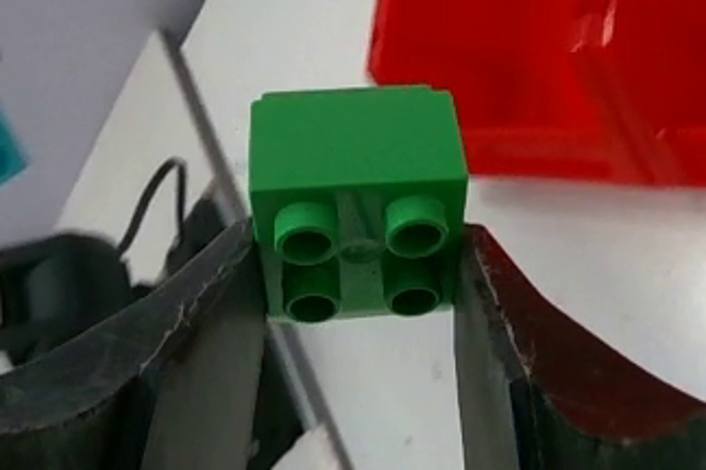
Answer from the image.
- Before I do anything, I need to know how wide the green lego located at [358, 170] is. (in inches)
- Around 1.3 in
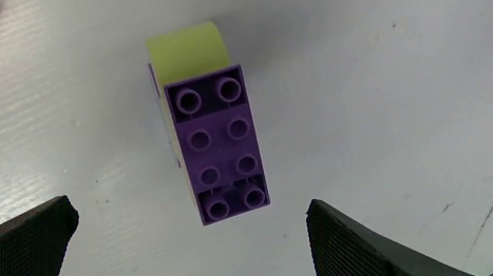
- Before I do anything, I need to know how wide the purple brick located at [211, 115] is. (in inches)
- Around 1.2 in
